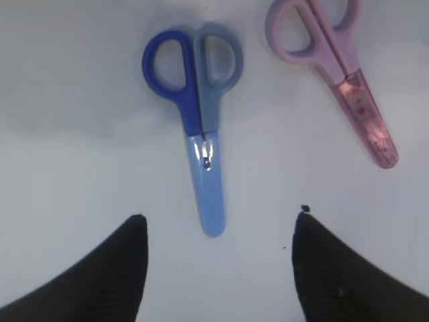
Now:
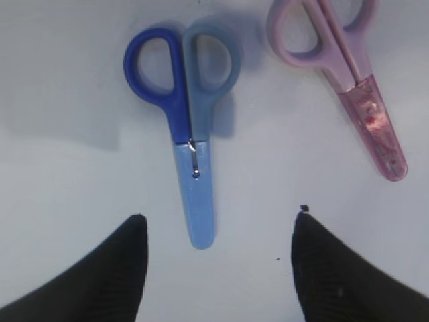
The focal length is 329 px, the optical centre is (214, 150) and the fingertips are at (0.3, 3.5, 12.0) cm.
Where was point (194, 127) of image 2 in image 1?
[204, 119]
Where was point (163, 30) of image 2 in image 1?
[176, 32]
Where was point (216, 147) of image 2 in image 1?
[223, 140]
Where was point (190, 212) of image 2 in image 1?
[201, 202]
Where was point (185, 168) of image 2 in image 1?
[196, 158]
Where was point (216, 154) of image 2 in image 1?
[224, 147]
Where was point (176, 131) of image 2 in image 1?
[188, 124]
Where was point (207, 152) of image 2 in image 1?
[216, 144]
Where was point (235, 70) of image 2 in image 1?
[239, 67]
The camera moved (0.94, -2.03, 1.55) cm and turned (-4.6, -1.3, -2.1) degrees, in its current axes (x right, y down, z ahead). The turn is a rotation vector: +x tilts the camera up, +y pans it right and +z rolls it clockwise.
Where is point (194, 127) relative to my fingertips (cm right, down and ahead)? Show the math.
Match in image 1: (204, 119)
Lens distortion: small
Without the rotation = (204, 119) rotated by (4.6, 1.3, 2.1) degrees = (213, 92)
Parallax in y = 92 − 127 = -35 px
Pixels from centre = 92 − 150 = -58 px
Depth = (focal length × move down − pixels from centre × move ahead) / parallax = (329 × (-2.03) − (-58) × 1.55) / (-35) = (-667.87 − (-89.9)) / (-35) = -577.97 / (-35) = 16.5 cm
Right of the camera = (x − centre x) × depth / focal length = (194 − 214) × 16.5 / 329 = -1.0 cm
Down from the camera = (y − centre y) × depth / focal length = (127 − 150) × 16.5 / 329 = -1.2 cm
Offset = (right, down, depth) − fingertips = (-1.0, -1.2, 16.5) − (0.3, 3.5, 12.0) = (-1.3, -4.7, 4.5) cm
If I closed now, would that point be between the fingertips? no
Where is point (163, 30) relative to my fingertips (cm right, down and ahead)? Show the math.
Match in image 1: (176, 32)
Lens distortion: small
Without the rotation = (176, 32) rotated by (4.6, 1.3, 2.1) degrees = (187, 0)
Parallax in y = 0 − 30 = -30 px
Pixels from centre = 0 − 150 = -150 px
Depth = (focal length × move down − pixels from centre × move ahead) / parallax = (329 × (-2.03) − (-150) × 1.55) / (-30) = (-667.87 − (-232.5)) / (-30) = -435.37 / (-30) = 14.5 cm
Right of the camera = (x − centre x) × depth / focal length = (163 − 214) × 14.5 / 329 = -2.2 cm
Down from the camera = (y − centre y) × depth / focal length = (30 − 150) × 14.5 / 329 = -5.3 cm
Offset = (right, down, depth) − fingertips = (-2.2, -5.3, 14.5) − (0.3, 3.5, 12.0) = (-2.5, -8.8, 2.5) cm
If I closed now, would that point be between the fingertips? no
